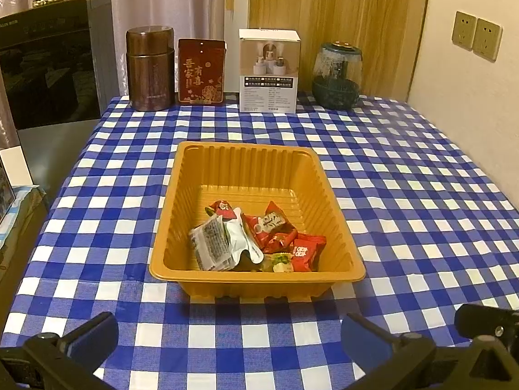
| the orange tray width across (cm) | 21.6 |
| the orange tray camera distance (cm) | 53.1 |
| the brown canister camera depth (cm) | 69.3 |
